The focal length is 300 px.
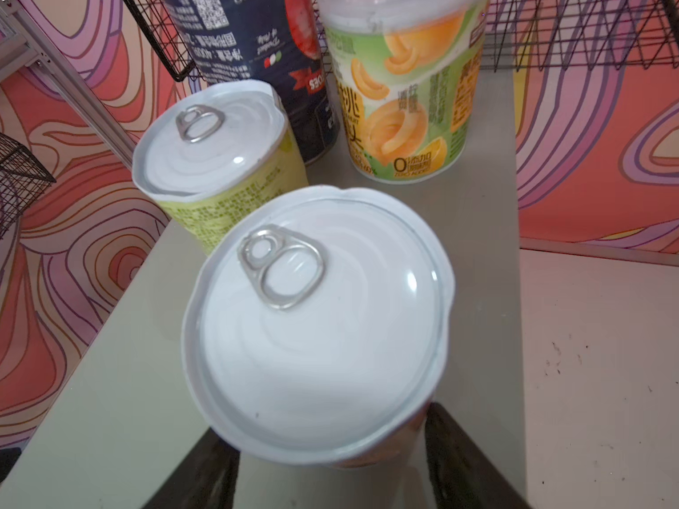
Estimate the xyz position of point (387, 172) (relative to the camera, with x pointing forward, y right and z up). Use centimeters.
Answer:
(17.6, 2.7, 4.5)

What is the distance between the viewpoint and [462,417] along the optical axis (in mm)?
116

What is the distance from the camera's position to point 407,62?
124mm

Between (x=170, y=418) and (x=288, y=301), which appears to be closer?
(x=288, y=301)

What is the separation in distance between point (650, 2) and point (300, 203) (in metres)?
0.417

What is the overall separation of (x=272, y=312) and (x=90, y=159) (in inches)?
29.64

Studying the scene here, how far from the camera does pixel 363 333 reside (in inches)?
2.88

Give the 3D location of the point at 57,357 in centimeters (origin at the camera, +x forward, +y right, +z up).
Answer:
(59.4, -58.3, -19.9)

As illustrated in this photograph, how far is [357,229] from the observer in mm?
89

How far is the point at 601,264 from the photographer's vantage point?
0.491 meters

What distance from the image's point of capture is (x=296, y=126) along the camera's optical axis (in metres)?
0.182

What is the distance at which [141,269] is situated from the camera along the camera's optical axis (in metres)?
0.183

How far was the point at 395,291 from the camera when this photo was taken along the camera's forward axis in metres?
0.077

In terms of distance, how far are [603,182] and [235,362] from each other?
55.5 cm

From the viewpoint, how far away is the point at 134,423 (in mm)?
135

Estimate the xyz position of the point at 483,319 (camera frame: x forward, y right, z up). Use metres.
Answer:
(0.133, 0.062, -0.026)

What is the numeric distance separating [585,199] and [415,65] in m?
0.483

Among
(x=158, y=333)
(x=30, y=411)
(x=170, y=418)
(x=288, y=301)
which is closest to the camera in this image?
(x=288, y=301)

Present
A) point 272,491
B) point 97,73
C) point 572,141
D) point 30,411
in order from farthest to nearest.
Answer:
point 30,411 → point 97,73 → point 572,141 → point 272,491

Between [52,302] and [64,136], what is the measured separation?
30.9 cm

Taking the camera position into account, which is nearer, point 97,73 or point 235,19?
point 235,19

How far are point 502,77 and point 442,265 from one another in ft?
0.653
